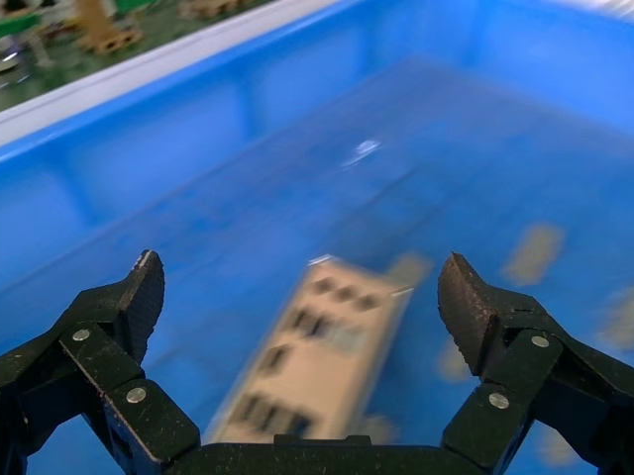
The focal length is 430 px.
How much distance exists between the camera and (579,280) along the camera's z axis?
263 millimetres

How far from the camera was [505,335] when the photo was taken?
123 millimetres

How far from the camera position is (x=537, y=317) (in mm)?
127

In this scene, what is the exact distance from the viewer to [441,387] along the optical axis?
0.221 m

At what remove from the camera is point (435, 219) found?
30.1 cm

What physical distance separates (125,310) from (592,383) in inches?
4.77

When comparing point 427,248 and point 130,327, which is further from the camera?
point 427,248

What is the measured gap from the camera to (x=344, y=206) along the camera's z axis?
31.3 centimetres

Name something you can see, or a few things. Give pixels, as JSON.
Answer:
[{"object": "plate", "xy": [305, 365]}]

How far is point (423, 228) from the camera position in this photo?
295mm

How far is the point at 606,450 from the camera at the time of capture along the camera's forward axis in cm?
10.5

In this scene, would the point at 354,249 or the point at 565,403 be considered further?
the point at 354,249

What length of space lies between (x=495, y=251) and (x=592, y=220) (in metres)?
0.072

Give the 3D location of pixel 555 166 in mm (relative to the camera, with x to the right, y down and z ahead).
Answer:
(174, -52, 331)

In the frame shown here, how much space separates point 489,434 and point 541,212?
254 millimetres

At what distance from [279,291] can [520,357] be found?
173 millimetres

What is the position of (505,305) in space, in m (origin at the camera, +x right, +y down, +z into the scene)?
(0.056, 0.020, 0.132)

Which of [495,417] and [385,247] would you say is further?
[385,247]
